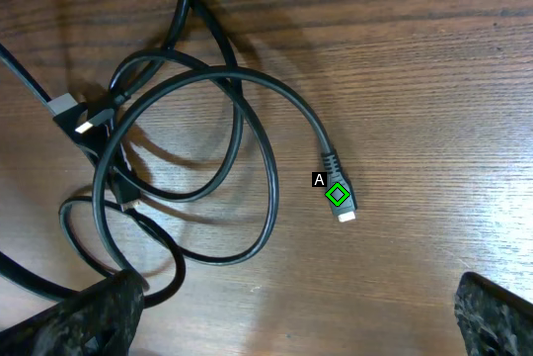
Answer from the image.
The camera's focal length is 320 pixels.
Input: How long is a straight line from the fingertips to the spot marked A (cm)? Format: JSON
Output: {"answer_cm": 9.2}
